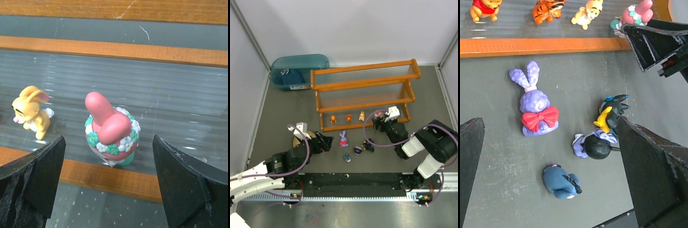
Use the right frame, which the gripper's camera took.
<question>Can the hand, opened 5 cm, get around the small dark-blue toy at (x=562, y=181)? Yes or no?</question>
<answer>yes</answer>
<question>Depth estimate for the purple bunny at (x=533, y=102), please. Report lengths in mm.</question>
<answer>285 mm</answer>
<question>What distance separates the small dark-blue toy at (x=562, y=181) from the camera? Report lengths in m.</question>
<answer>0.274 m</answer>
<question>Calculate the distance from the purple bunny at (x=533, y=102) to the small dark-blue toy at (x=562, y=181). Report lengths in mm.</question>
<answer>95 mm</answer>
